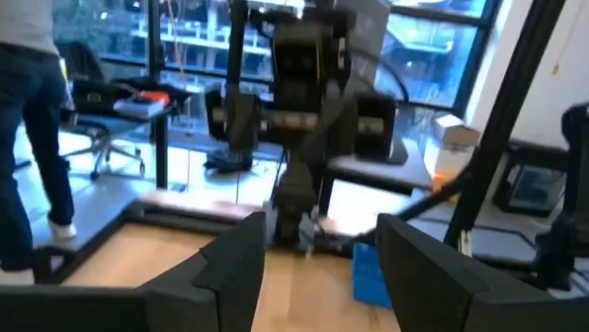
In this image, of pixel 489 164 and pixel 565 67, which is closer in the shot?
pixel 489 164

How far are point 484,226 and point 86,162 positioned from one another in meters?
3.67

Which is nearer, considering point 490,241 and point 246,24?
point 246,24

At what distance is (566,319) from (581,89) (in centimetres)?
351.2

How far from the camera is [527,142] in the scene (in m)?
2.88

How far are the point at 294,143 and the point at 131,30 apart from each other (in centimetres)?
365.3

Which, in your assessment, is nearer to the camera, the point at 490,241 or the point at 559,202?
the point at 490,241

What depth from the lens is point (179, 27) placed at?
3275mm

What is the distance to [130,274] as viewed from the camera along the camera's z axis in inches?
22.38

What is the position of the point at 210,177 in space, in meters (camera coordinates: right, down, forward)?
(-0.772, 0.106, 2.951)

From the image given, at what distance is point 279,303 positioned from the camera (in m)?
0.56

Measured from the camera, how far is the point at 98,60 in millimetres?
2843

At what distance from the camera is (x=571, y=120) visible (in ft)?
2.23

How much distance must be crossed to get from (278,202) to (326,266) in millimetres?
169

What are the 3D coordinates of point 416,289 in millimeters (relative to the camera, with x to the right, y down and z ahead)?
(30, 30, 77)

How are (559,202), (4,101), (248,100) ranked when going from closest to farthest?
1. (248,100)
2. (4,101)
3. (559,202)

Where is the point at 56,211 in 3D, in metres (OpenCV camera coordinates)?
(-1.413, 0.274, 1.871)

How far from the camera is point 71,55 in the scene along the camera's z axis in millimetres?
2617

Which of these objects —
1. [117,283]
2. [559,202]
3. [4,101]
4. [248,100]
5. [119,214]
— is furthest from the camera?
[559,202]

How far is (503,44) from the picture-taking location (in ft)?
9.03

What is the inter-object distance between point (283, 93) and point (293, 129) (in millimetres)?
41

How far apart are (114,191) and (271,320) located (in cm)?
249.8

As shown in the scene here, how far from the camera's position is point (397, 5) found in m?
3.08
